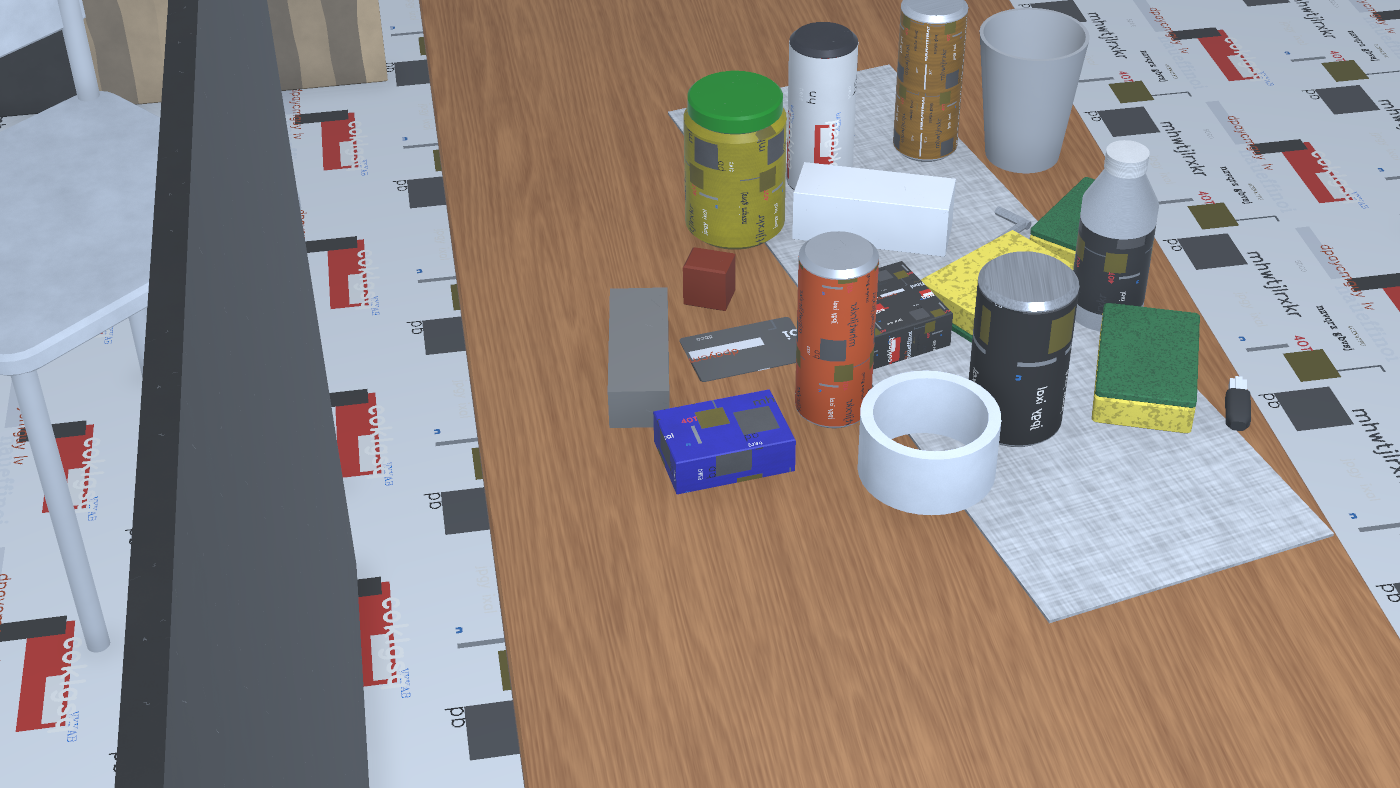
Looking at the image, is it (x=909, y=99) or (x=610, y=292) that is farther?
(x=909, y=99)

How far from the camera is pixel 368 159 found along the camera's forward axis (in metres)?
3.37

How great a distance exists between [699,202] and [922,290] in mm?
192

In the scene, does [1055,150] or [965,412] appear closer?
[965,412]

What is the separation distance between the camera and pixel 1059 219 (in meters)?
1.56

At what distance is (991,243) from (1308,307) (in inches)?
64.70

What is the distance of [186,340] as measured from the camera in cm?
109.2

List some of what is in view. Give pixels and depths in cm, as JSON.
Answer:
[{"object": "can", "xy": [1024, 342], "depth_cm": 133.1}]

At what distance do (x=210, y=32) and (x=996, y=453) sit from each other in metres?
0.62

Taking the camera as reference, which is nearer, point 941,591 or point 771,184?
point 941,591

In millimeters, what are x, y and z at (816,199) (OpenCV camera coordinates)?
(89, -149, 1561)

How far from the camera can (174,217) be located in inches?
46.05

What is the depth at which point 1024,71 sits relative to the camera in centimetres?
159.3

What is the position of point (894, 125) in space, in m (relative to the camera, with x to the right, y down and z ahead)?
(0.160, -0.221, 1.676)

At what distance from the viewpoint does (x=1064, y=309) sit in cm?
132.2

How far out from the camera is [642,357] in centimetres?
142.5

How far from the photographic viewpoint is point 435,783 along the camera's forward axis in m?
2.33

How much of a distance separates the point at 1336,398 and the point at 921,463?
1.72m
